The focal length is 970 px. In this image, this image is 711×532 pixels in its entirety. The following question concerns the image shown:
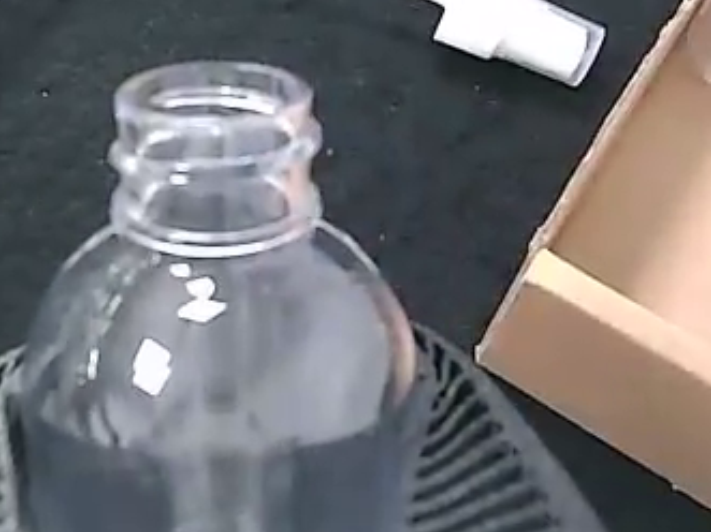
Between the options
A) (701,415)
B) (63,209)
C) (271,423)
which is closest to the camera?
(271,423)

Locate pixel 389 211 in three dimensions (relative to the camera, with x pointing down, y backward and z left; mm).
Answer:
(-14, -247, -9)

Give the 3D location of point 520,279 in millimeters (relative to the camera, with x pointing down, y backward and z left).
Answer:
(3, -191, -31)

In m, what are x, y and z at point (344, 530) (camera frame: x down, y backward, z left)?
(0.033, -0.124, 0.001)

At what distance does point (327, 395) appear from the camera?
12.2 centimetres

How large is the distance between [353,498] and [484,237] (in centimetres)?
13.1

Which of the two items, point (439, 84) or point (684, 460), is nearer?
point (684, 460)

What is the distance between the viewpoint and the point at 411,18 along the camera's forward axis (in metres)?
0.270

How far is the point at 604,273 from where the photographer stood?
0.244 metres

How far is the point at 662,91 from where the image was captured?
10.45 inches

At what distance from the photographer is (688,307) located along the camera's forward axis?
24.2 cm

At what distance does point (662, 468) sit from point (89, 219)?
0.145 metres

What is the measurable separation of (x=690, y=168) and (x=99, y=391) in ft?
0.603

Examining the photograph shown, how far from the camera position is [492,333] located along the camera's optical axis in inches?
8.66

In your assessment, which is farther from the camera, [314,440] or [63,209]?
[63,209]

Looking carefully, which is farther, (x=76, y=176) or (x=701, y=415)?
(x=76, y=176)

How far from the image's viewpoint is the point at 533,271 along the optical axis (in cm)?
18.6

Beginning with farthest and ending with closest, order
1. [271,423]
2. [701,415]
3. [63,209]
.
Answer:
[63,209], [701,415], [271,423]

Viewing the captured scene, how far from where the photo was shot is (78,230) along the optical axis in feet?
0.785

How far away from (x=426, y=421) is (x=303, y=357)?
20 mm

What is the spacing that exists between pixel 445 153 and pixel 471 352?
0.176ft

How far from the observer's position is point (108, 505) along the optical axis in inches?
4.76

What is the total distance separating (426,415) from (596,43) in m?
0.159
